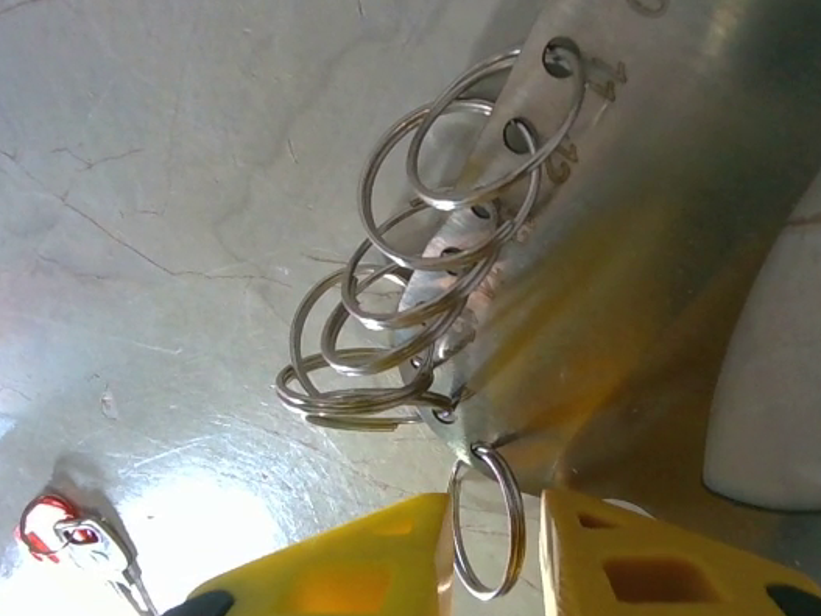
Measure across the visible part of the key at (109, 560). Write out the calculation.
True span ≈ 3.7 cm
Edges: (69, 520), (155, 607)
Apparent span = √((155 − 69)² + (607 − 520)²) = 122 px
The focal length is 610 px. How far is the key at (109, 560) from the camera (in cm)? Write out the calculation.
Distance from the camera = focal length × true span ÷ apparent span = 610 × 3.7 ÷ 122 = 18.5 cm
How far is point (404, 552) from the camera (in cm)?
7.2
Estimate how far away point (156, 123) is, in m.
0.10
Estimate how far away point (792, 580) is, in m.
0.06
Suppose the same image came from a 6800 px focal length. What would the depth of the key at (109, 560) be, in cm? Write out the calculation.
Distance from the camera = focal length × true span ÷ apparent span = 6800 × 3.7 ÷ 122 = 206.2 cm
